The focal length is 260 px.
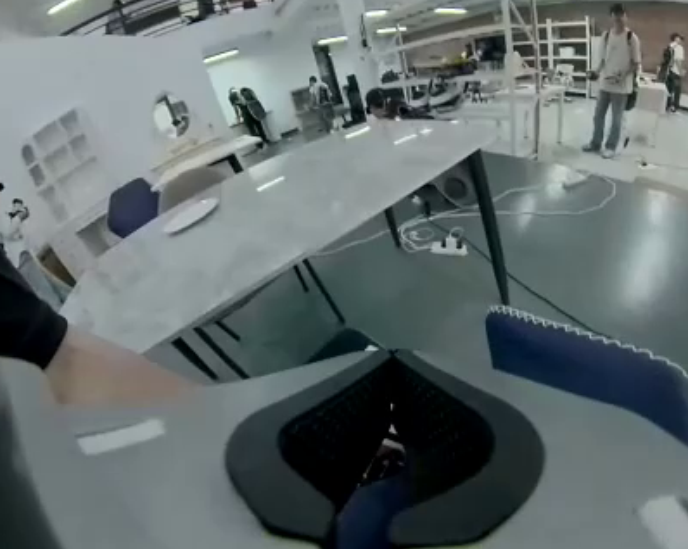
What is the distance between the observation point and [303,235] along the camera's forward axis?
0.377 m

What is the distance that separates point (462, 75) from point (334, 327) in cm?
239.8

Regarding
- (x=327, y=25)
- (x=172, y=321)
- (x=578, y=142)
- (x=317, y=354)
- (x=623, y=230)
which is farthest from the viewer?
(x=327, y=25)

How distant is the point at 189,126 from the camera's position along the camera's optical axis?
284.6cm

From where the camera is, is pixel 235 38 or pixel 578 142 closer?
pixel 578 142

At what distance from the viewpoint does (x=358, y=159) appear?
561mm

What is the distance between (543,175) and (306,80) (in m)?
4.593

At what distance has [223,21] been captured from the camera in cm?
310.1

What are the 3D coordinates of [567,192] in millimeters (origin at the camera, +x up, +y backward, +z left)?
(492, -1236, -1432)

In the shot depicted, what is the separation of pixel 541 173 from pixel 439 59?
1760 millimetres

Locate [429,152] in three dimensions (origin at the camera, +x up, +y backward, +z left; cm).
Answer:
(24.8, -47.1, -17.0)

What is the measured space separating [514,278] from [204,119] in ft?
12.420

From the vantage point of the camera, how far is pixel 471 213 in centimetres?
140.5

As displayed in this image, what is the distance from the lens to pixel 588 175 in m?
1.279

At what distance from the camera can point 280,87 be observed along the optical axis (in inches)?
160.45

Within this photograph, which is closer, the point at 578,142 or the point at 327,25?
the point at 578,142

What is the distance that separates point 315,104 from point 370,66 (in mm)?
1761

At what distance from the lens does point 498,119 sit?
186.2 cm

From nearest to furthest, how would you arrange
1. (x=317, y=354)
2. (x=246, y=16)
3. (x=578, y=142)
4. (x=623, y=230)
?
(x=317, y=354), (x=623, y=230), (x=578, y=142), (x=246, y=16)

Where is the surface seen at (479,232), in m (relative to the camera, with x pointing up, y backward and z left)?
(0.216, -1.265, -0.728)

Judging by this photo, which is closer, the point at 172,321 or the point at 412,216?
the point at 172,321

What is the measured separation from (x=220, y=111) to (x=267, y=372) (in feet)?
11.167

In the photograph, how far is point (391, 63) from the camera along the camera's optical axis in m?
2.784
